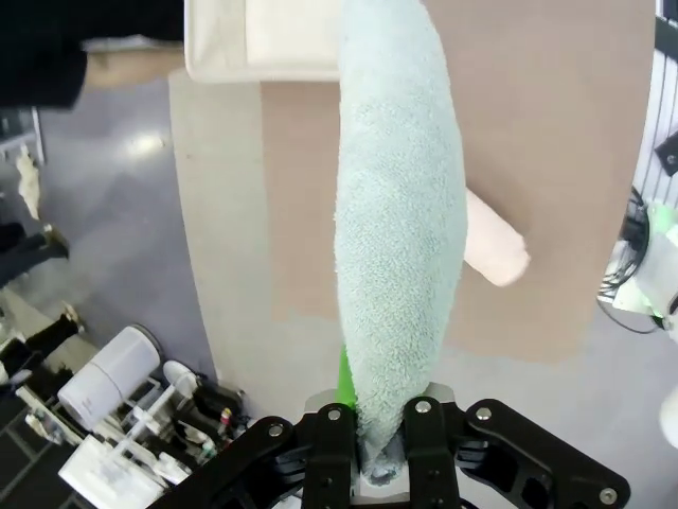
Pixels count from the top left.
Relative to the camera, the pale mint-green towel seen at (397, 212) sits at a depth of 12.8cm.
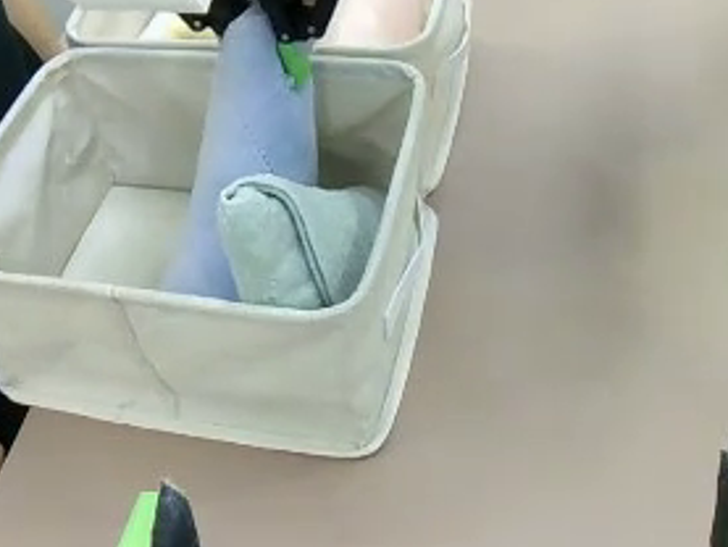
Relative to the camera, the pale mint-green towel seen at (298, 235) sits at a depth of 49.1cm.
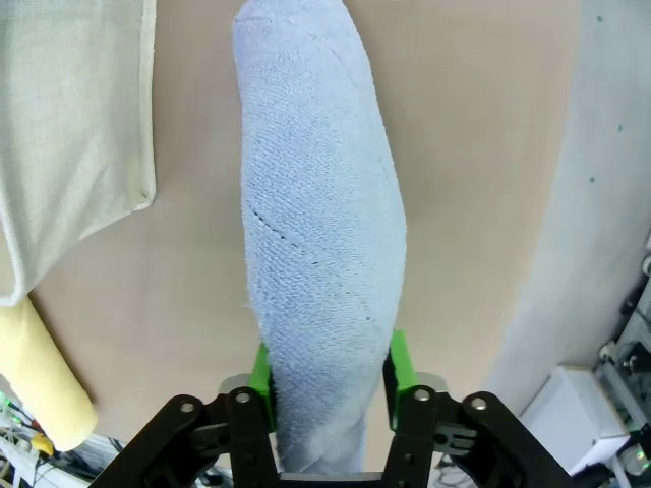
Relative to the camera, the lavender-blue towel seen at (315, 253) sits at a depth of 11.7cm.
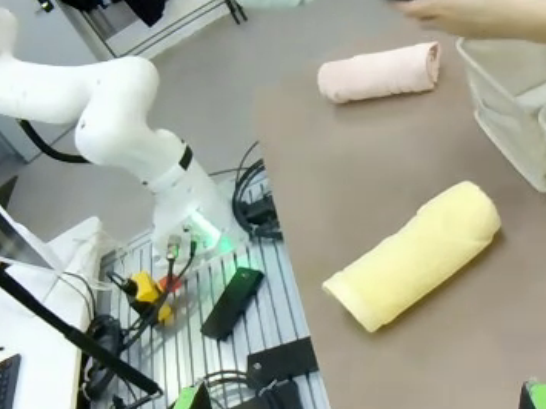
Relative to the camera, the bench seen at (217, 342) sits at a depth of 98.2cm.
